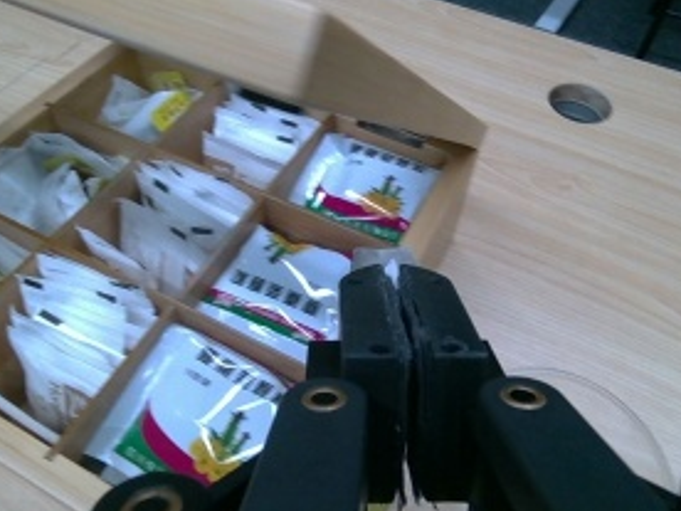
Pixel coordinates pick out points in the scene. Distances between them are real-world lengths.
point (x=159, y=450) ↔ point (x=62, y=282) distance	0.083 m.
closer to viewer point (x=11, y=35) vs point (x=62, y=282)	Point (x=62, y=282).
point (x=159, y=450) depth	0.194 m.
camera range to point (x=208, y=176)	0.258 m.
